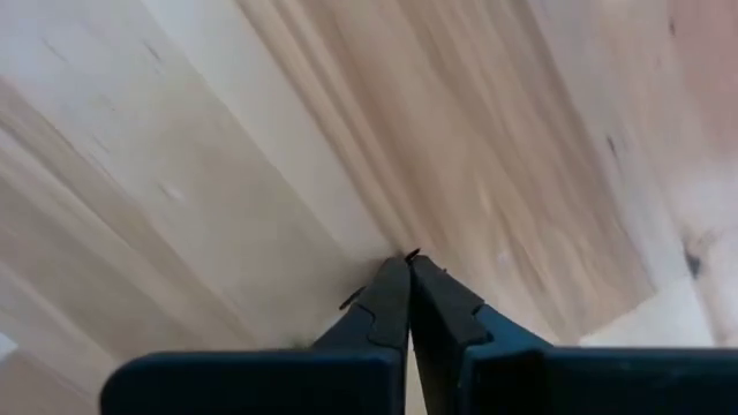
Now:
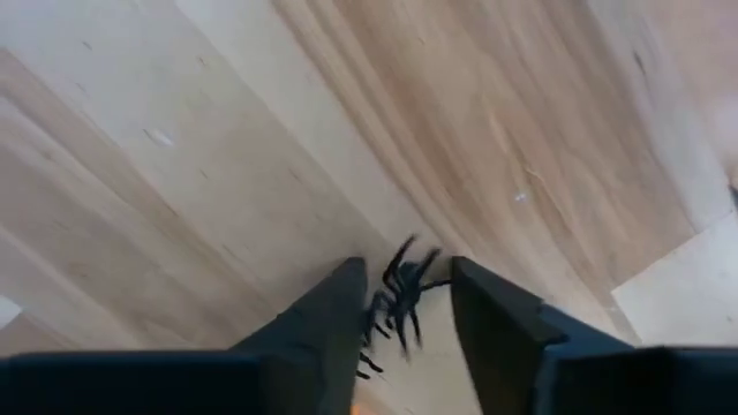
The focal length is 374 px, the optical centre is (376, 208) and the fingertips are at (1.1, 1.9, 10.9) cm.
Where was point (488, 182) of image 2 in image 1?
[472, 241]
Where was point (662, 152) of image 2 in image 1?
[629, 223]
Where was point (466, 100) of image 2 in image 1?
[459, 171]
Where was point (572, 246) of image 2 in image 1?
[546, 300]
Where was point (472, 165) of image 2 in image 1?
[460, 226]
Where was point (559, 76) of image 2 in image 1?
[543, 155]
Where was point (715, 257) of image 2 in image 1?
[670, 314]
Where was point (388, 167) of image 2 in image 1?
[384, 225]
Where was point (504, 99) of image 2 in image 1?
[492, 171]
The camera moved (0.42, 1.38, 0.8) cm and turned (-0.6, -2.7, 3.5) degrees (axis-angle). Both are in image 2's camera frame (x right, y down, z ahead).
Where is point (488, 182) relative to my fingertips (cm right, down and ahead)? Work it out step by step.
Match in image 1: (472, 241)
Lens distortion: small
Corrected for the turn = (472, 241) rotated by (0.6, 2.7, -3.5) degrees = (493, 231)
Shift in y = 231 - 182 = 49 px
Pixels from centre = 231 - 208 = 23 px
Depth = (focal length × move down - pixels from centre × move ahead) / shift = (374 × 1.38 - 23 × 0.8) / 49 = (516.12 - 18.4) / 49 = 497.72 / 49 = 10.2 cm
Right of the camera = (x - centre x) × depth / focal length = (488 - 376) × 10.2 / 374 = 3.1 cm
Down from the camera = (y - centre y) × depth / focal length = (182 - 208) × 10.2 / 374 = -0.7 cm
Offset = (right, down, depth) - fingertips = (3.1, -0.7, 10.2) - (1.1, 1.9, 10.9) = (2.0, -2.6, -0.7) cm
Between the fingers? no
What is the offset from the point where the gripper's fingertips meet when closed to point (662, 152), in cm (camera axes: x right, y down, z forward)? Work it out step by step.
Match in image 1: (629, 223)
Lens distortion: small
Corrected for the turn = (629, 223) rotated by (0.6, 2.7, -3.5) degrees = (656, 203)
Shift in y = 203 - 152 = 51 px
Pixels from centre = 203 - 208 = -5 px
Depth = (focal length × move down - pixels from centre × move ahead) / shift = (374 × 1.38 - (-5) × 0.8) / 51 = (516.12 - (-4)) / 51 = 520.12 / 51 = 10.2 cm
Right of the camera = (x - centre x) × depth / focal length = (662 - 376) × 10.2 / 374 = 7.8 cm
Down from the camera = (y - centre y) × depth / focal length = (152 - 208) × 10.2 / 374 = -1.5 cm
Offset = (right, down, depth) - fingertips = (7.8, -1.5, 10.2) - (1.1, 1.9, 10.9) = (6.7, -3.4, -0.7) cm
Between the fingers? no
